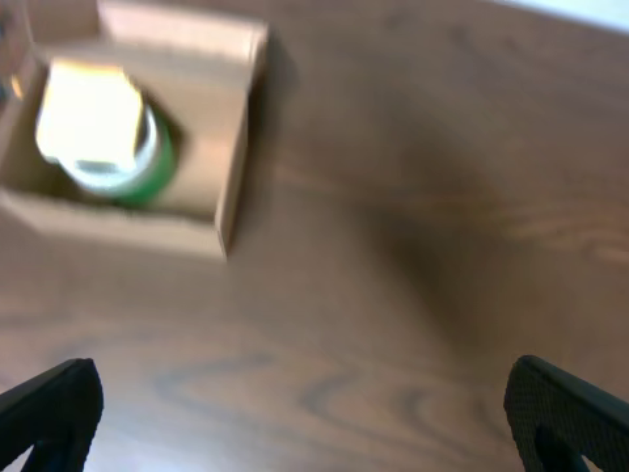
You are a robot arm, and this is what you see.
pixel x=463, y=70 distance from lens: 546 mm
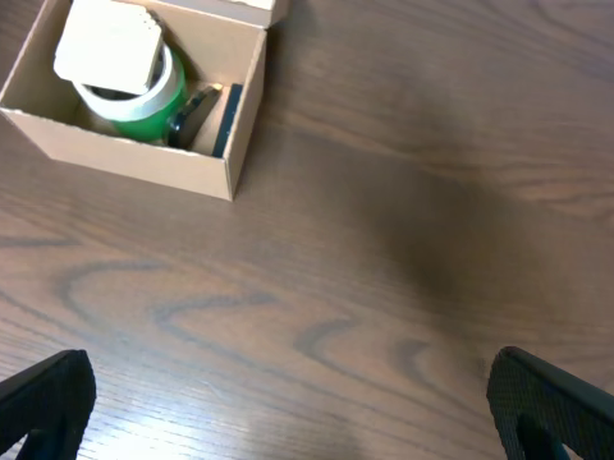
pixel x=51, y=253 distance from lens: 384 mm
